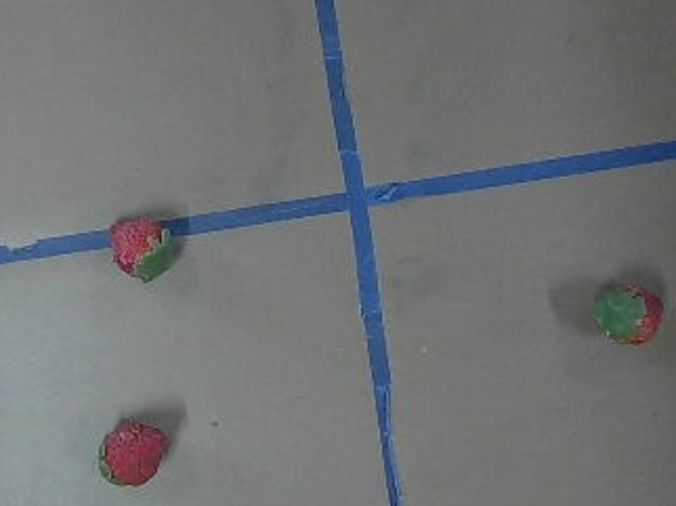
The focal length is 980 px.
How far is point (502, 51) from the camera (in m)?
0.515
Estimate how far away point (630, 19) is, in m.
0.512
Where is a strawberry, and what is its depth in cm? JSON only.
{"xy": [139, 240], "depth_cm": 50.1}
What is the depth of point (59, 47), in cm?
52.2
